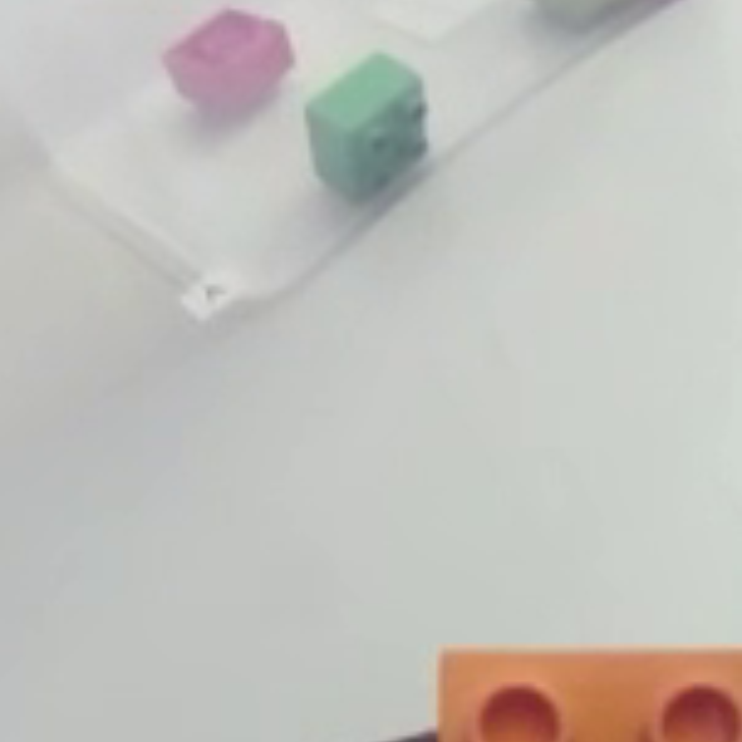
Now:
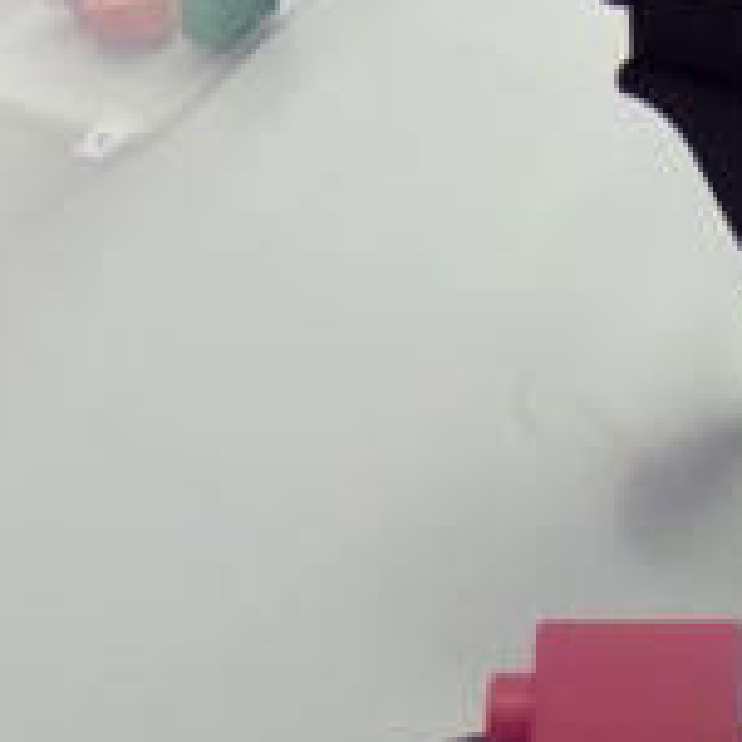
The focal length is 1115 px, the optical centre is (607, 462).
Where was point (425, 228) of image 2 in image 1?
[558, 515]
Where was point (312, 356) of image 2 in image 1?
[405, 672]
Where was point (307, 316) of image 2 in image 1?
[406, 615]
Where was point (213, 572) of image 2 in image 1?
out of view
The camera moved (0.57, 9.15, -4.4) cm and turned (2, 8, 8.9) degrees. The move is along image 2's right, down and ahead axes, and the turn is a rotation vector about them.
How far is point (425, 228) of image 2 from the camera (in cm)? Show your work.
In image 1: (558, 515)
Lens distortion: small
Without the rotation = (558, 515) rotated by (-2, -8, -8.9) degrees = (412, 574)
Disparity in y = 574 − 228 = 346 px
Pixels from centre = 574 − 462 = 112 px
Depth = (focal length × move down − pixels from centre × move ahead) ÷ disparity = (1115 × 9.15 − 112 × (-4.4)) ÷ 346 = (10202.25 − (-492.8)) ÷ 346 = 10695.05 ÷ 346 = 30.9 cm
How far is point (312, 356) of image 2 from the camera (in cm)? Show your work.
In image 1: (405, 672)
Lens distortion: too large to triangulate
Estimated depth ≈ 27.7 cm
